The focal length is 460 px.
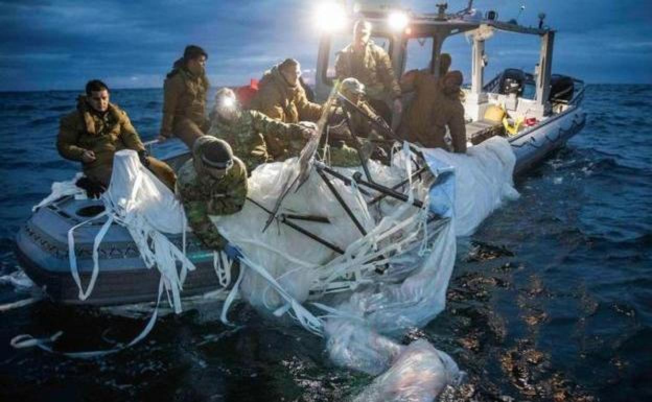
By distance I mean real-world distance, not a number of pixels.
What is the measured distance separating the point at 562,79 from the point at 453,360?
1330 centimetres

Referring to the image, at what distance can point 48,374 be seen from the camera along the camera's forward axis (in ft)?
14.0

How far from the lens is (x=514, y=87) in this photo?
46.9ft

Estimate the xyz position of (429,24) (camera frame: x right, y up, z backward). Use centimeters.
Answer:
(188, 322, -845)

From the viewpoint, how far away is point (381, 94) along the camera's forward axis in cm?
775

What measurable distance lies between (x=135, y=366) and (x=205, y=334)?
739mm

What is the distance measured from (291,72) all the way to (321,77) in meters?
3.00

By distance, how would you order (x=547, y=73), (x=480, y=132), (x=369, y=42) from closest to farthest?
1. (x=369, y=42)
2. (x=480, y=132)
3. (x=547, y=73)

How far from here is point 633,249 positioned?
724 centimetres

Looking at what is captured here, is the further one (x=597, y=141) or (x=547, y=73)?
(x=597, y=141)

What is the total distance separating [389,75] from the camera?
7.58m

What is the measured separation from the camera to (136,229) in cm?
454

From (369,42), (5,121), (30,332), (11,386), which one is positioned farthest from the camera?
(5,121)

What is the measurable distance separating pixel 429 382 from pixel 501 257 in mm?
3615

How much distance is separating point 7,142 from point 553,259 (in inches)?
864

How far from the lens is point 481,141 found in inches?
392

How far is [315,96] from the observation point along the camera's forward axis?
29.7 ft

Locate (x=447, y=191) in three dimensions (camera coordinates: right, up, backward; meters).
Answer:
(1.32, 0.10, -5.00)

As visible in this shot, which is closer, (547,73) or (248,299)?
(248,299)

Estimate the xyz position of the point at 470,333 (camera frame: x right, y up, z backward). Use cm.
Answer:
(152, -140, -489)

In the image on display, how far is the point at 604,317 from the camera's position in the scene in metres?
5.29

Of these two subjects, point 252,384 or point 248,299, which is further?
point 248,299

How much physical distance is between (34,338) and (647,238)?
346 inches
